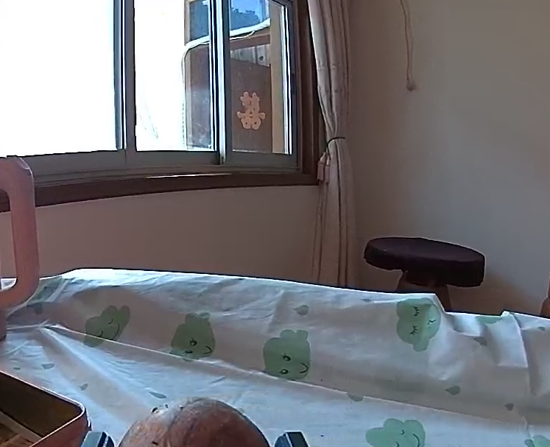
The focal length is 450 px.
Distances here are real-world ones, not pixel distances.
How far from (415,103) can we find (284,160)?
84.5cm

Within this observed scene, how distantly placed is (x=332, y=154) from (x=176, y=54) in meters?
0.992

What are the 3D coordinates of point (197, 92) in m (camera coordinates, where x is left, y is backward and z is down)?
(0.309, -1.884, -0.575)

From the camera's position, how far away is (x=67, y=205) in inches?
49.88

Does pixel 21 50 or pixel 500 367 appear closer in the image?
pixel 500 367

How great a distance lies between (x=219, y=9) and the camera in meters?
1.868

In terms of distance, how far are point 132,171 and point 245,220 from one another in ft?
2.004

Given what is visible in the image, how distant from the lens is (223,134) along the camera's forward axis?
6.344ft

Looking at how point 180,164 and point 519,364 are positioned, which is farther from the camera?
point 180,164

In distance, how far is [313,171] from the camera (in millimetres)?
2447

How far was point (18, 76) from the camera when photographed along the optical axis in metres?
1.187

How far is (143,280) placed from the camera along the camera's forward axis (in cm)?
47.1

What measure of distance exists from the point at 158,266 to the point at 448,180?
5.397ft

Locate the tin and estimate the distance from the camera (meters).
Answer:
(39, 401), 0.245 meters

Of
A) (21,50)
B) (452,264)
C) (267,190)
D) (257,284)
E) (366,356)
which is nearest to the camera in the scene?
(366,356)

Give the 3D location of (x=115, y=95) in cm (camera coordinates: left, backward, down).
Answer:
(53.9, -149.8, -47.6)

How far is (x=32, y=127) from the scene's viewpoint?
1247mm

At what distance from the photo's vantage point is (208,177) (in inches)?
69.97
